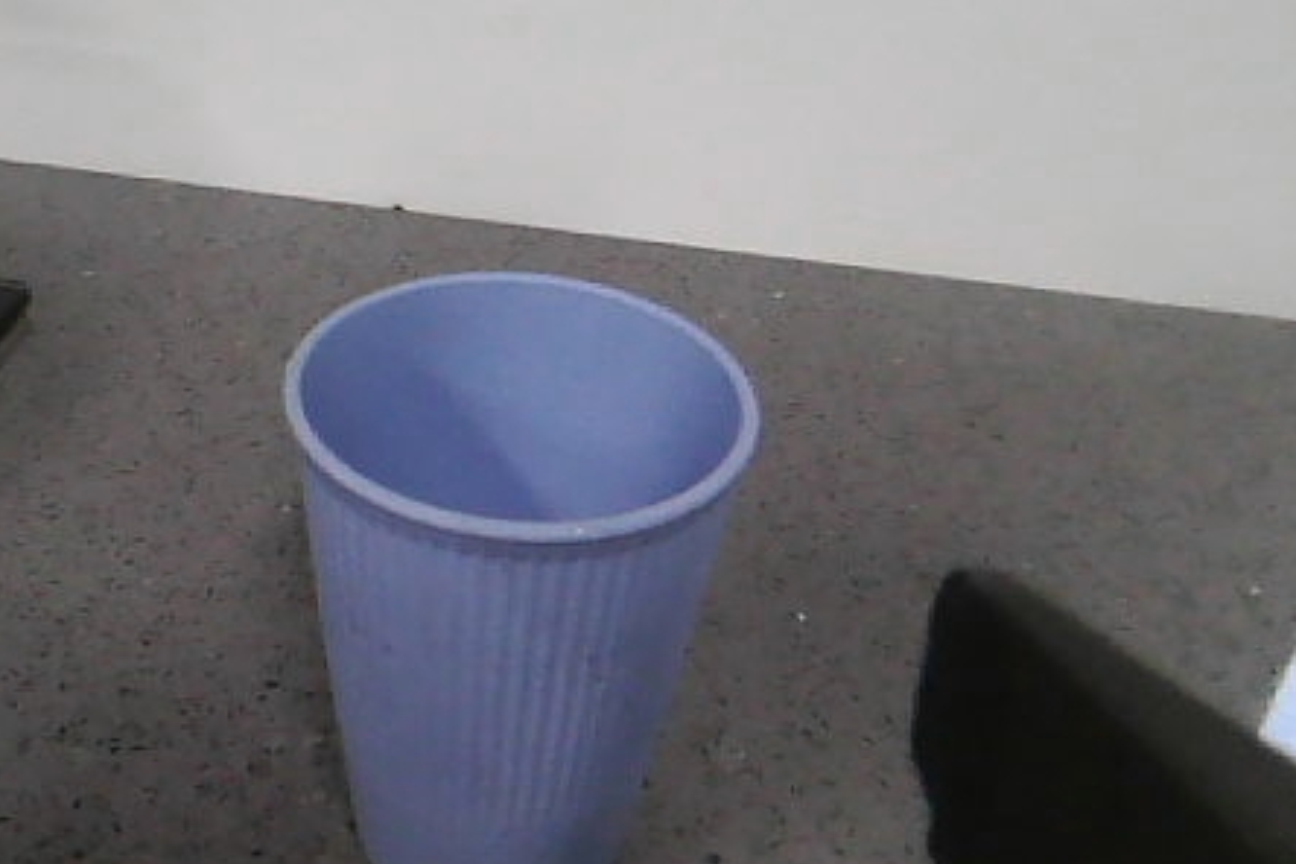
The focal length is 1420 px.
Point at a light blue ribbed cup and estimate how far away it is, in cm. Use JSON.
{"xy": [512, 585], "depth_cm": 22.0}
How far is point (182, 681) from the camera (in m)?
0.331
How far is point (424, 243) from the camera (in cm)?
52.2
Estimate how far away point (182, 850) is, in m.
0.290
